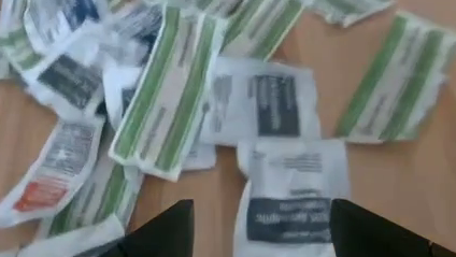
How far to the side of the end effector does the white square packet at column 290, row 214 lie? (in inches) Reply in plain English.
The lateral offset of the white square packet at column 290, row 214 from the gripper fingertips is 0.5 inches right.
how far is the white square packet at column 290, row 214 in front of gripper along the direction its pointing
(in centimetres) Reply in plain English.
The white square packet at column 290, row 214 lies ahead of the gripper tips, along the gripper axis, by 3.0 centimetres.
